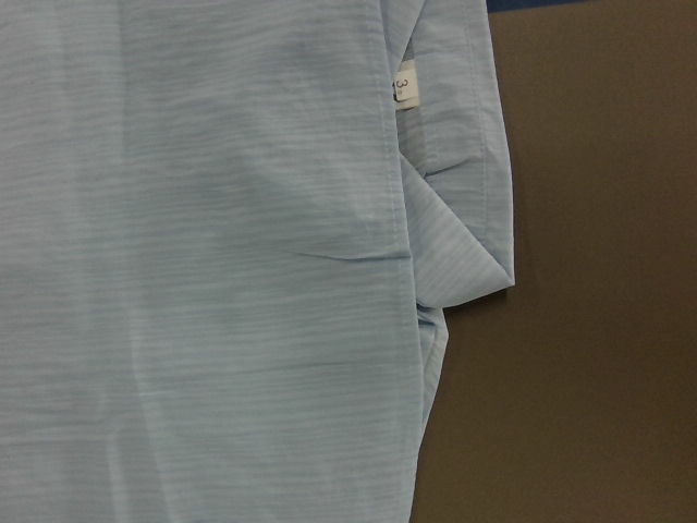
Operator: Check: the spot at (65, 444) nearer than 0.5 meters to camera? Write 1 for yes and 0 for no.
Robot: 1
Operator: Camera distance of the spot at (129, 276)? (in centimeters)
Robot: Roughly 28.0 centimeters from the viewpoint.
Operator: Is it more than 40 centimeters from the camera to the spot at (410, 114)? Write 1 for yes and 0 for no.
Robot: 0
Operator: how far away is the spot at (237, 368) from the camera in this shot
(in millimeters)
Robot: 272 millimeters, roughly.
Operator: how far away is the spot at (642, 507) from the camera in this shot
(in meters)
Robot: That's 0.250 meters.
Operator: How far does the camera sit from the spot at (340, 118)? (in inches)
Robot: About 10.6 inches.
